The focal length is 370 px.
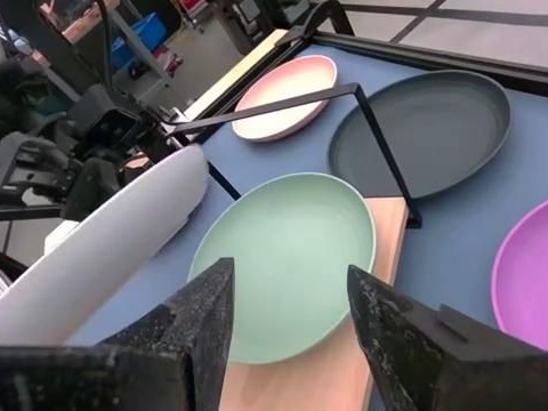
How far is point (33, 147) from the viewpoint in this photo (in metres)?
0.26

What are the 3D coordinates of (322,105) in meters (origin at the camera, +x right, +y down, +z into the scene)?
(0.071, -0.147, 0.553)

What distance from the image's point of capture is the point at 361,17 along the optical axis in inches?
98.58

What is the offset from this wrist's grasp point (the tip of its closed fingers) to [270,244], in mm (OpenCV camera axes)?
(-8, 22, 276)

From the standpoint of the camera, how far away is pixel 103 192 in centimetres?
30.5

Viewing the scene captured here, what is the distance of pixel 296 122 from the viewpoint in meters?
0.55

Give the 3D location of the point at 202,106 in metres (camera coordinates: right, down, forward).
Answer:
(-0.157, -0.216, 0.801)

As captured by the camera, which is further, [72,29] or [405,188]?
[72,29]

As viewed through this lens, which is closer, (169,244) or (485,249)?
(485,249)

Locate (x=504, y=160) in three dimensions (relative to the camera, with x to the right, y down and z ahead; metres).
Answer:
(0.221, -0.043, 0.369)

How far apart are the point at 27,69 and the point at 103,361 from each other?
1.343ft

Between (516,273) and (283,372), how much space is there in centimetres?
19.5

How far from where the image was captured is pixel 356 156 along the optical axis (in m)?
0.46

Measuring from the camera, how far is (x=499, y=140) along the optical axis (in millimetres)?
356

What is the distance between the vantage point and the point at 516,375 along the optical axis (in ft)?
0.16

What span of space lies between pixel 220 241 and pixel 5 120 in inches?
9.09

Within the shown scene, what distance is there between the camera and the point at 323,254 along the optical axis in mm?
351

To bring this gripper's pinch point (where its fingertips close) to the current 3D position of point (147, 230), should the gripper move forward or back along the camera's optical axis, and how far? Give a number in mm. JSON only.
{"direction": "forward", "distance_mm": 66}

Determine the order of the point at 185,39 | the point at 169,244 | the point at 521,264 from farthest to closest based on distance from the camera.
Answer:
the point at 185,39, the point at 169,244, the point at 521,264

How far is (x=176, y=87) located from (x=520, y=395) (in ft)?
12.01

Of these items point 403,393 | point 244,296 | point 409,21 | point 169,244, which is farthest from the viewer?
point 409,21

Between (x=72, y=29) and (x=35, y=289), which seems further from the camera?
(x=72, y=29)

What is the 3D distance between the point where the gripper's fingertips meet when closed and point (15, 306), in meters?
0.11

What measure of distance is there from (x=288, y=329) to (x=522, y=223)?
204 millimetres

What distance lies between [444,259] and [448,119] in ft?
0.57

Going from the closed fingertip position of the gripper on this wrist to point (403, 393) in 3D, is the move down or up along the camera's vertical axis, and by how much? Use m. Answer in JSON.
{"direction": "down", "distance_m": 0.019}

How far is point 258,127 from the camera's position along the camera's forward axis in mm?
613
